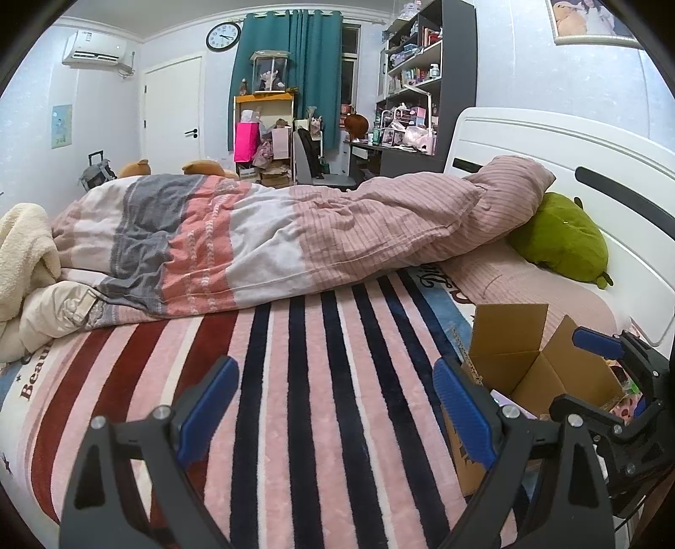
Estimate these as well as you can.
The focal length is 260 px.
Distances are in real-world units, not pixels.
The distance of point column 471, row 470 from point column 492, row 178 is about 62.4 cm.
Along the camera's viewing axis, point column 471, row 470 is 21.4 cm out.
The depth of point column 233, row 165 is 248.3 cm.
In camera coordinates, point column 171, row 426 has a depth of 6.2 cm.
